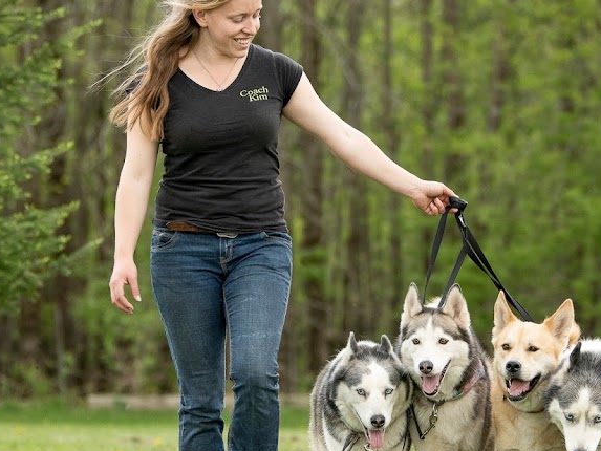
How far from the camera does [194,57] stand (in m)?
11.3

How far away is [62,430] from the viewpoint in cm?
3465

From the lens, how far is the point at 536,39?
167 feet

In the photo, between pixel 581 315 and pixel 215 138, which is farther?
pixel 581 315

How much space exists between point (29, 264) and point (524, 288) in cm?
2851

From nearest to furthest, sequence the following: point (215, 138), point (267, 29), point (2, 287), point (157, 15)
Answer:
point (215, 138) → point (2, 287) → point (267, 29) → point (157, 15)

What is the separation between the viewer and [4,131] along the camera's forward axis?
23.9 m

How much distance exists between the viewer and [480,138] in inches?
1976

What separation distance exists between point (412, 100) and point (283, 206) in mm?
44658

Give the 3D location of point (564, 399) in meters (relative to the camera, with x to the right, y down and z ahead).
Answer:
(1.33, 0.88, 12.07)

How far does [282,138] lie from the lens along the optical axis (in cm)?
4931

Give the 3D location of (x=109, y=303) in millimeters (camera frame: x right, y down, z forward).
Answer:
(-3896, 1596, 49131)

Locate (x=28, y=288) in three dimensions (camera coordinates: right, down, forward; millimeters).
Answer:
(-2648, 619, 23496)

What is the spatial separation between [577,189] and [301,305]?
23.2 feet

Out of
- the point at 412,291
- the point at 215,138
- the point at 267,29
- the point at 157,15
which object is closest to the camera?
the point at 215,138

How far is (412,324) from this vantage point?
12607 mm

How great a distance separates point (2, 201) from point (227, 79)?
1261cm

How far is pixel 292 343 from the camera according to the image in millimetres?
48909

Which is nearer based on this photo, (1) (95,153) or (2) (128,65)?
(2) (128,65)

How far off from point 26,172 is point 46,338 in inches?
1602

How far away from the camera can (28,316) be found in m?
48.9

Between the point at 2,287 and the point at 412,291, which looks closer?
the point at 412,291

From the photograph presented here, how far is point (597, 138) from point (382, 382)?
115 ft
